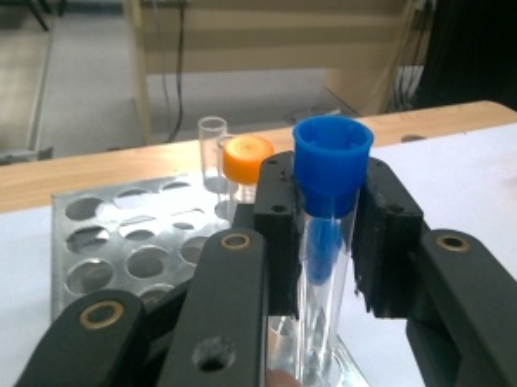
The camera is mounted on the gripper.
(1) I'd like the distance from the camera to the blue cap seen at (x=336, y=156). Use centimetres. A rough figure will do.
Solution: 9 cm.
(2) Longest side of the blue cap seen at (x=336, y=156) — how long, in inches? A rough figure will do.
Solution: 1 in.
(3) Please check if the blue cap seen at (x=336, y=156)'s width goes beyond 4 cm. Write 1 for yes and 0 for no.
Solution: 0
